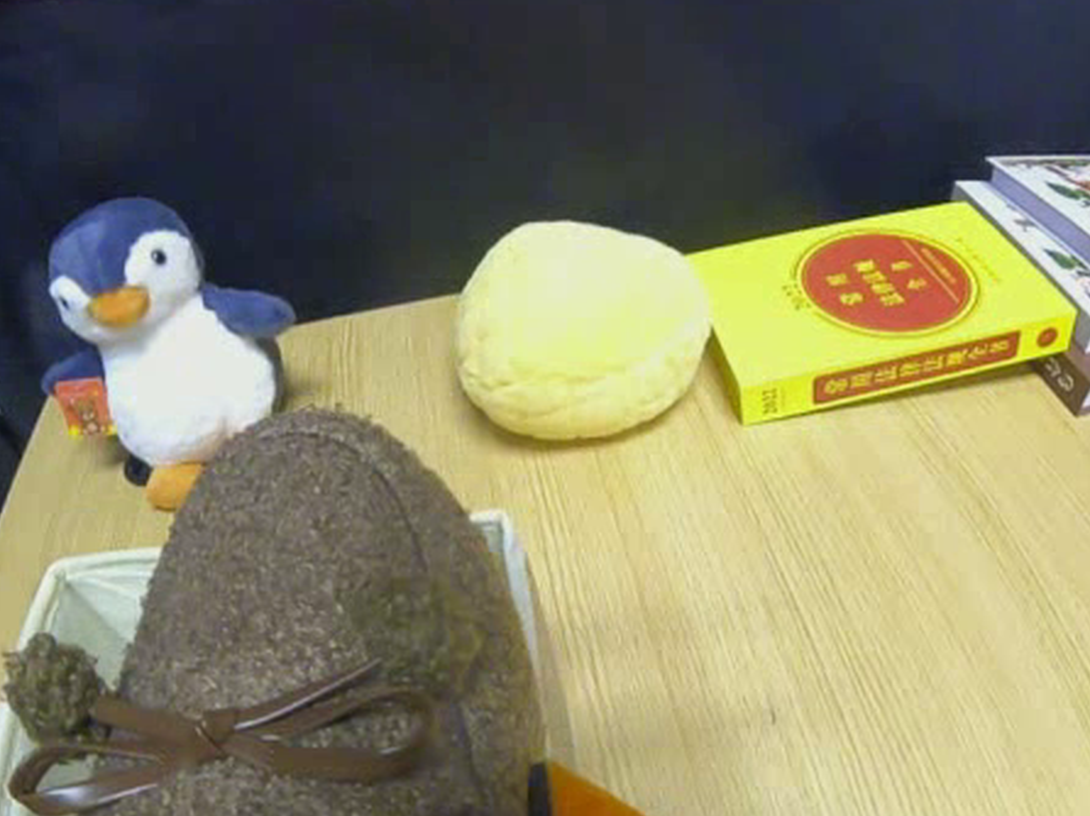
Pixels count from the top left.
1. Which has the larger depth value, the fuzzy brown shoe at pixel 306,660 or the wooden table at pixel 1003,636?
the wooden table
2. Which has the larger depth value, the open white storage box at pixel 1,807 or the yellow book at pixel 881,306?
the yellow book
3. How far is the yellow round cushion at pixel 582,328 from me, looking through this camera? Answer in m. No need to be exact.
Estimated at 0.45 m.
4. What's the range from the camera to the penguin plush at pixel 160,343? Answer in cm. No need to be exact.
Close to 47 cm.
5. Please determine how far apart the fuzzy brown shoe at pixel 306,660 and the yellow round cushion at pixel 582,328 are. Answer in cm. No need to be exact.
Around 36 cm.
